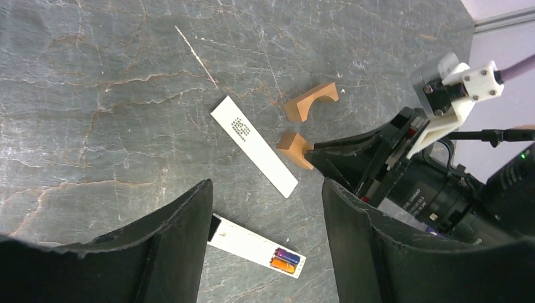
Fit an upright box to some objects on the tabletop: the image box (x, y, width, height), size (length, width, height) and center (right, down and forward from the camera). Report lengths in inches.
wooden arch block: [284, 82, 55, 40], [3.0, 1.1, 1.0], [2.2, -2.6, 14.0] in

